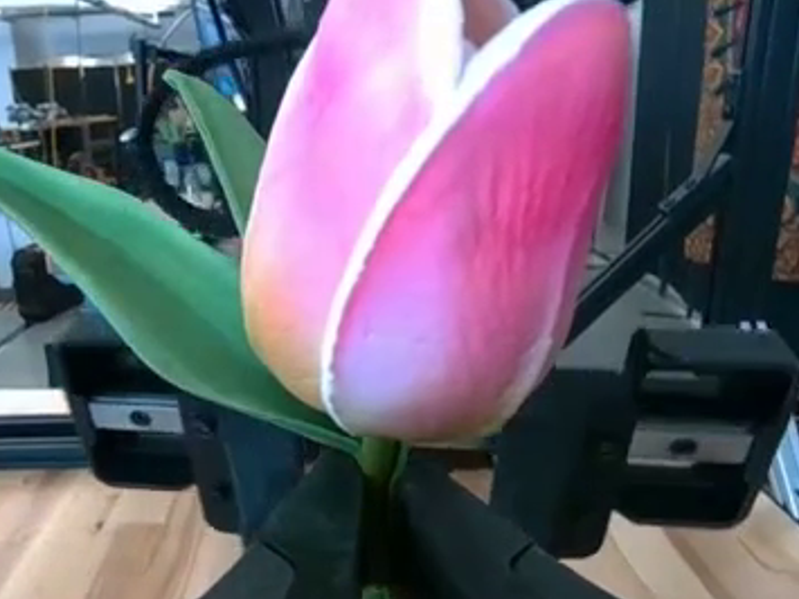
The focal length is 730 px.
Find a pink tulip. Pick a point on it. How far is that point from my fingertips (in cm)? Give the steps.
Where the fingertips would meet: pixel (376, 491), depth ≈ 11.0 cm
Pink tulip: pixel (442, 154), depth ≈ 7.9 cm
Forward = object depth - fingertip depth = 7.9 - 11.0 = -3.1 cm
Right of the fingertips ≈ 0.4 cm
Down from the fingertips ≈ -4.2 cm
Straight-line distance = sqrt(forward^2 + right^2 + down^2) = sqrt((-3.1)^2 + 0.4^2 + (-4.2)^2) = 5.2 cm
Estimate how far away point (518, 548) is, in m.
0.074
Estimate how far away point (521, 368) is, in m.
0.089
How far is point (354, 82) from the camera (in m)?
0.085
